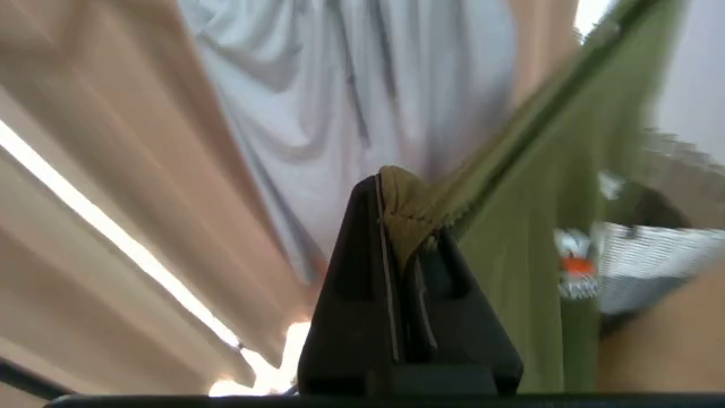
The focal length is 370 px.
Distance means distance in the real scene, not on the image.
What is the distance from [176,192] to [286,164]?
0.22m

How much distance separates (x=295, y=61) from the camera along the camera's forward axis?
22.49 inches

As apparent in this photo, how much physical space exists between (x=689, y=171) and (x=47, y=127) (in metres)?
1.16

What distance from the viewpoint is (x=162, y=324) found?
80.4 centimetres

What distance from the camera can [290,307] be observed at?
1.03 m

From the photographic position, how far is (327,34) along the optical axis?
0.50 meters

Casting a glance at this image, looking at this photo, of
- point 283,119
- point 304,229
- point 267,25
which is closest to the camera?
point 267,25

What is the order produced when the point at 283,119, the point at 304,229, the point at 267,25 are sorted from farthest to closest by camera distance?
1. the point at 304,229
2. the point at 283,119
3. the point at 267,25

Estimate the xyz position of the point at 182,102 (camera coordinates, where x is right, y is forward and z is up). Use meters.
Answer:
(-0.295, 0.614, 0.166)

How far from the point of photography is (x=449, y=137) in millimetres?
545

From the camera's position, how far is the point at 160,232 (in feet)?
2.28

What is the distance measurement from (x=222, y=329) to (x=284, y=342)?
0.822 feet

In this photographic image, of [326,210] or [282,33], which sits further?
[326,210]

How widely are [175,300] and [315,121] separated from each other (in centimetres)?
49.2

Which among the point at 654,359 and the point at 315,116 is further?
the point at 654,359

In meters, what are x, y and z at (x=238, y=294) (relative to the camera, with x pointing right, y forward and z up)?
(-0.298, 0.905, -0.225)

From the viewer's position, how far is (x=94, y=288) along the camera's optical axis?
2.323 ft

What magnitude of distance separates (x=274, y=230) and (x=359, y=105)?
0.41m

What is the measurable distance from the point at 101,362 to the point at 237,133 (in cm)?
55.3

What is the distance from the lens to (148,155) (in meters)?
0.66

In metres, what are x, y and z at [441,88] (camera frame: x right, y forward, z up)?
(0.109, 0.500, 0.153)

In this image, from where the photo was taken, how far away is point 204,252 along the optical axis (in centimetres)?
80.3

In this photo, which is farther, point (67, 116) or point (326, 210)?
point (326, 210)
